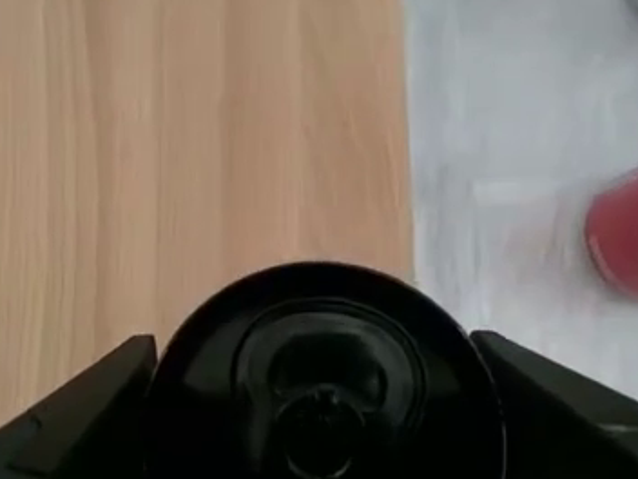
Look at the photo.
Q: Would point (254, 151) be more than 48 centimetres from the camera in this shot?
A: no
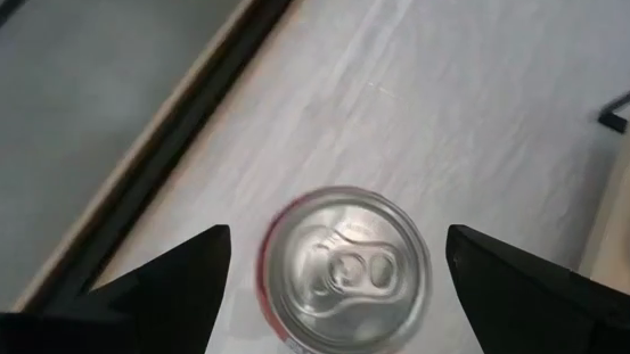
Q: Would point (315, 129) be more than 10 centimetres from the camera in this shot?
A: yes
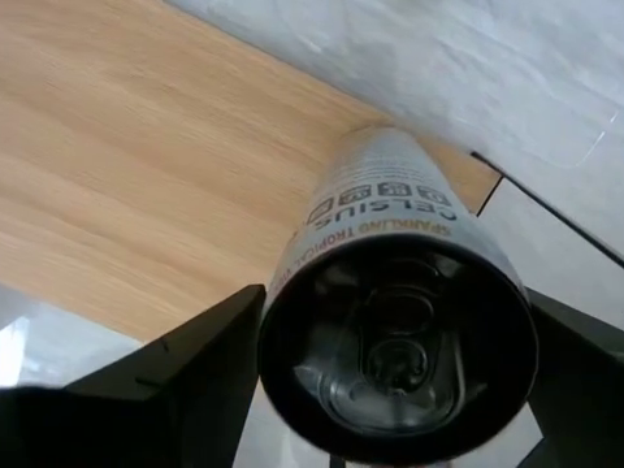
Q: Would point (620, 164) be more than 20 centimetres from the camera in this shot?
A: yes
